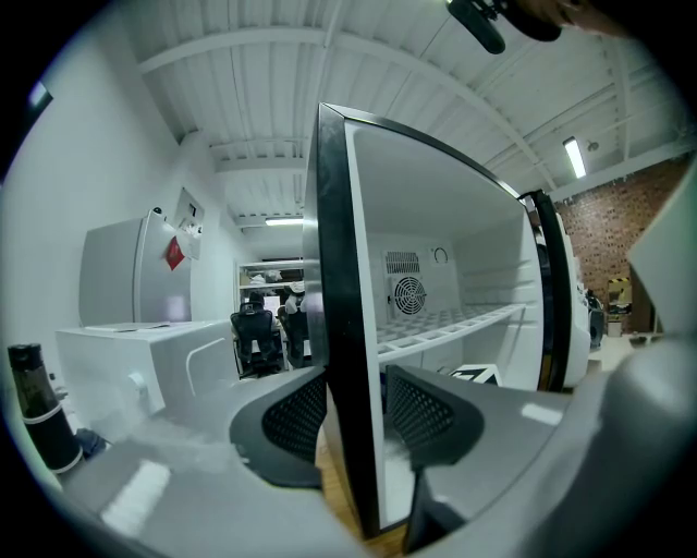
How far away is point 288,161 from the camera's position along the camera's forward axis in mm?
1770

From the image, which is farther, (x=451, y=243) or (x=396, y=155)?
(x=451, y=243)

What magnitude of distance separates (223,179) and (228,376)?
277.3 centimetres

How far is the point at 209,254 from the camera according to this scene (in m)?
1.692

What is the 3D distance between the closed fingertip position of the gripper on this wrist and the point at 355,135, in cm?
18.0

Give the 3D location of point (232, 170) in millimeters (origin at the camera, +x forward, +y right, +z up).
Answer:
(1579, -1564, 1460)

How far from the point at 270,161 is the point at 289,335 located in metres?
2.156

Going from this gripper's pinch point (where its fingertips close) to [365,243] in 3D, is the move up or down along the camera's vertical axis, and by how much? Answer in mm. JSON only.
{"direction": "up", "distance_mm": 78}

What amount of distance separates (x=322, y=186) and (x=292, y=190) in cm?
299.4

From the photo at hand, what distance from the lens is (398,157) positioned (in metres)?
0.141

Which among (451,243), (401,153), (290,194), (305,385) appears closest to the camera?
(305,385)

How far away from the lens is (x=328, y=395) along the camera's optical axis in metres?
0.092

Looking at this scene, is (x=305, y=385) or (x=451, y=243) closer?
(x=305, y=385)

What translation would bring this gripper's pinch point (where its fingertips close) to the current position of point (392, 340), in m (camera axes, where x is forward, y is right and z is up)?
(0.069, 0.035, -0.011)

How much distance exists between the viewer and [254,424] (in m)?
0.040

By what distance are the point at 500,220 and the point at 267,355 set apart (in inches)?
98.48

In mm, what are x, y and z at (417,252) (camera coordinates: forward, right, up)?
(372, 150, 75)

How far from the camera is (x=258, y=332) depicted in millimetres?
1915

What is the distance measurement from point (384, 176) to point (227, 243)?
3.211m

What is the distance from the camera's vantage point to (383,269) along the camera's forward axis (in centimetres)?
33.8

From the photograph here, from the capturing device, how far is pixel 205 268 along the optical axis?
1.598 metres

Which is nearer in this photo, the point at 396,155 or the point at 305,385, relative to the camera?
the point at 305,385

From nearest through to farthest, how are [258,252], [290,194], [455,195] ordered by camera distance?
[455,195] < [290,194] < [258,252]

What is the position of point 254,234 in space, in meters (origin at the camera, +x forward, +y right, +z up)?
(3.409, -2.331, 1.147)

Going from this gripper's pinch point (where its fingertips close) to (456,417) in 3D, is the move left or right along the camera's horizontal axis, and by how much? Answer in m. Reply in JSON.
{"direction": "right", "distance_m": 0.029}

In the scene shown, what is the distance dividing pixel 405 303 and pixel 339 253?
27.5cm

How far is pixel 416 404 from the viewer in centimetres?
6.7
